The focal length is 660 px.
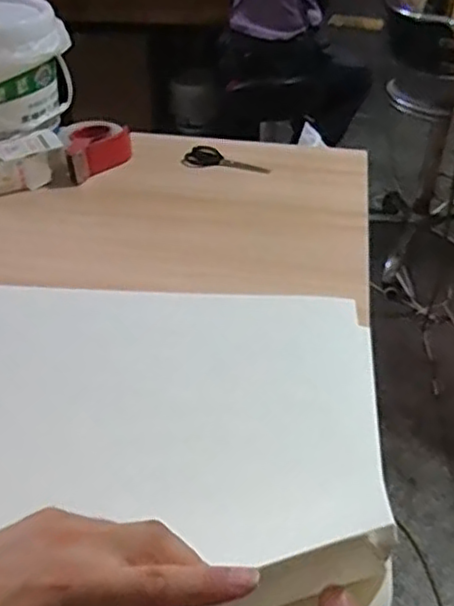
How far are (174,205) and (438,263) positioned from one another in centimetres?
139.7

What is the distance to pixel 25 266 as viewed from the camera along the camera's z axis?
3.311ft

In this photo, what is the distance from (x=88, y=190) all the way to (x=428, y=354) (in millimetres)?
1211

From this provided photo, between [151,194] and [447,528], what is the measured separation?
103.6 centimetres

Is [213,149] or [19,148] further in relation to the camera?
[213,149]

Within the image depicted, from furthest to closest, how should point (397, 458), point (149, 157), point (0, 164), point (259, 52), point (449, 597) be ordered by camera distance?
point (259, 52), point (397, 458), point (449, 597), point (149, 157), point (0, 164)

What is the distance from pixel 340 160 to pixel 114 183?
1.396 feet

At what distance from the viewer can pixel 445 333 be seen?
2.070m

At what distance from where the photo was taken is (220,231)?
106.2 centimetres

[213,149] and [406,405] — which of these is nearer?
[213,149]

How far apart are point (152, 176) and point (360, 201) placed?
1.228 feet

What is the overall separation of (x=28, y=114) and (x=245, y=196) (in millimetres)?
419

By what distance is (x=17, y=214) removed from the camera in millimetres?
1100

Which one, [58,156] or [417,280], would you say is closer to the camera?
[58,156]

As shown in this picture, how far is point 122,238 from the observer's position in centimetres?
104.4

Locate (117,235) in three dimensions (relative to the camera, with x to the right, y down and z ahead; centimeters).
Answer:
(-17.5, -10.8, 105.1)

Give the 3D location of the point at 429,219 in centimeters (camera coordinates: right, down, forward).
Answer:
(69.6, -28.8, 224.0)

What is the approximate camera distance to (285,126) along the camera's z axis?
7.397 ft

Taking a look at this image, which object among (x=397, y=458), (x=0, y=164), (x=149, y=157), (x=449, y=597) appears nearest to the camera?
(x=0, y=164)

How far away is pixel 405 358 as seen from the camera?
1923 mm

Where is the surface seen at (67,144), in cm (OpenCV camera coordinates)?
(-28.8, -28.6, 118.2)

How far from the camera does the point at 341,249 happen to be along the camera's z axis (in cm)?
101.1

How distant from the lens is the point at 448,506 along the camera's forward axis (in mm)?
1574
